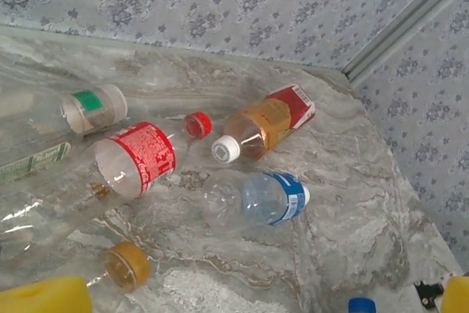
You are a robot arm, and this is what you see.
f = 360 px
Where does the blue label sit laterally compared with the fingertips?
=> Right: 1.2 inches.
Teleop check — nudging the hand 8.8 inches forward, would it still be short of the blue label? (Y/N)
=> Y.
